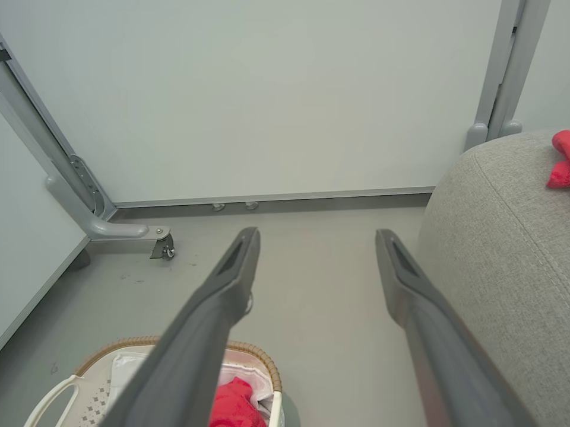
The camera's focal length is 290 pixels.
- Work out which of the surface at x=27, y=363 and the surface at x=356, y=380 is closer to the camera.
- the surface at x=356, y=380
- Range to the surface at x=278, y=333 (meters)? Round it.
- 0.55 meters
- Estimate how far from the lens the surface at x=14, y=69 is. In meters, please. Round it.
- 0.62 meters
